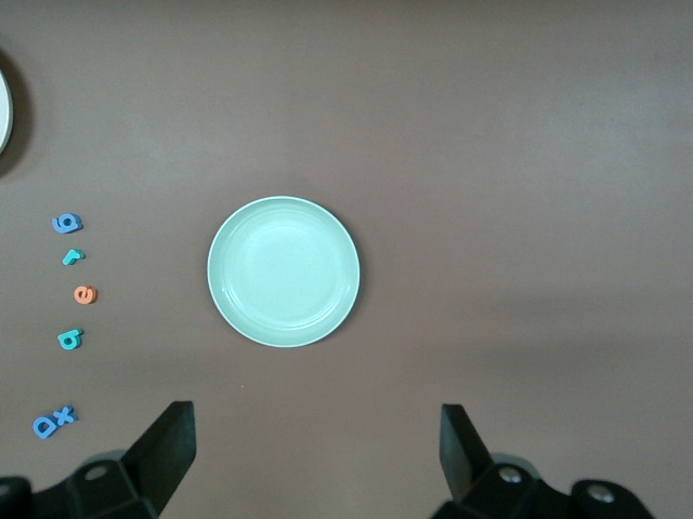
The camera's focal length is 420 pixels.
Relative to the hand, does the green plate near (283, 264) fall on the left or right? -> Left
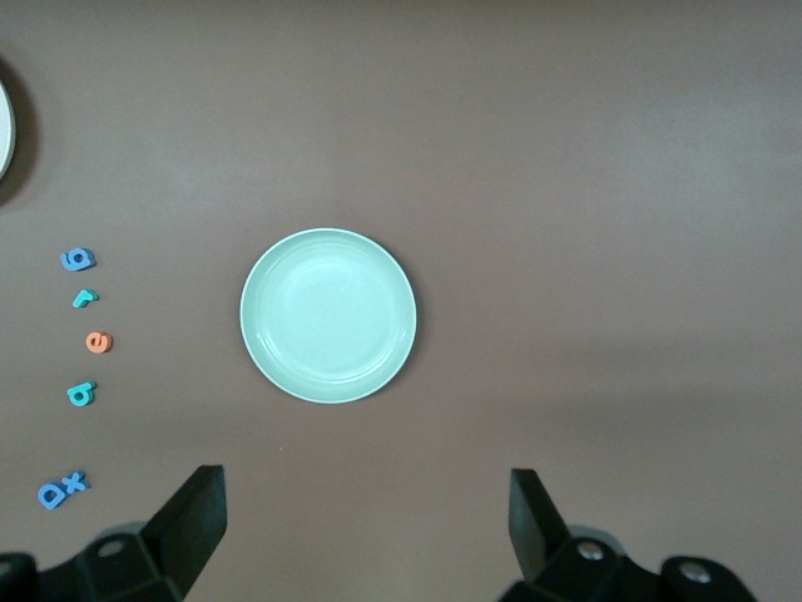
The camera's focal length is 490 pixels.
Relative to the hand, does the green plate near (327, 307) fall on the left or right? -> Left
